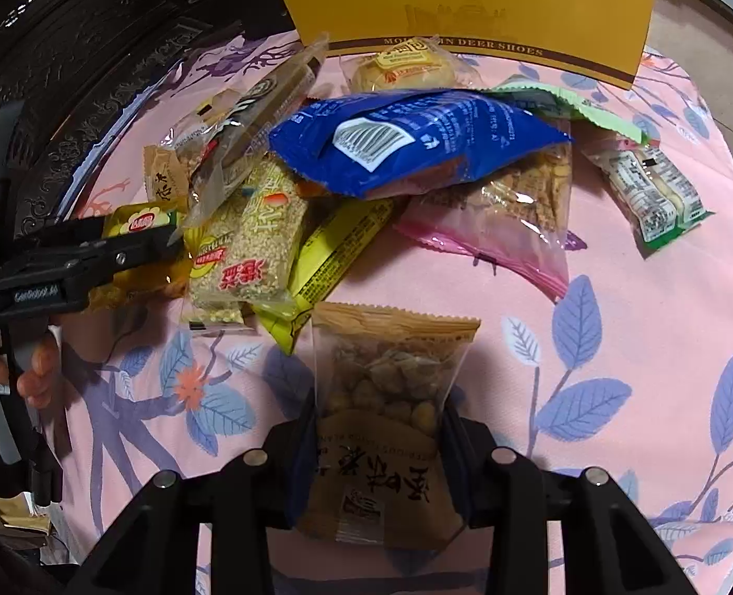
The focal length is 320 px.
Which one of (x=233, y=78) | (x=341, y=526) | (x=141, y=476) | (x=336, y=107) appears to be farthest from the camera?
(x=233, y=78)

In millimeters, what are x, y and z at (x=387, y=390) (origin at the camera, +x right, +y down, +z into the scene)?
(6, 28, 94)

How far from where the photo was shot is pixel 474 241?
13.5cm

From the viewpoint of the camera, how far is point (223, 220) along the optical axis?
0.129 metres

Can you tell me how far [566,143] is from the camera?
0.403ft

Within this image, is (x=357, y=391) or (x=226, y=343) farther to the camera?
(x=226, y=343)

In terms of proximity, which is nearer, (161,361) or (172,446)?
(172,446)

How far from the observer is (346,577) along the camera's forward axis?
0.099 m

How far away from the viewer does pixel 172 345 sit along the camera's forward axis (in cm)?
16.5

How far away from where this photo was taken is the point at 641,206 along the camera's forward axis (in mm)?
117

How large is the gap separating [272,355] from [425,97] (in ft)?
0.439

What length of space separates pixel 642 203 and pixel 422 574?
207mm

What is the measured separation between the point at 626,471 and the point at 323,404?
0.131m

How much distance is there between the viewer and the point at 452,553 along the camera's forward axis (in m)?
0.095

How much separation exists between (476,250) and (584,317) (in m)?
0.059

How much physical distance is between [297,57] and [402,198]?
129 millimetres

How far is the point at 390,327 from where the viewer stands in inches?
4.01

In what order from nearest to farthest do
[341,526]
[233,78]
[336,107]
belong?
[341,526] → [336,107] → [233,78]

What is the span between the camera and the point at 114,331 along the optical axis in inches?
7.31

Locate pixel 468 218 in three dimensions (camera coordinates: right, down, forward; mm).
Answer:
(43, -34, 130)

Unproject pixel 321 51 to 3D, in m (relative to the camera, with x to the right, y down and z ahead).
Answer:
(-0.033, -0.172, 0.173)

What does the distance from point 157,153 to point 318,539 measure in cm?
25.7

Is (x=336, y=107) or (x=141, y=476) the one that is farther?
(x=141, y=476)
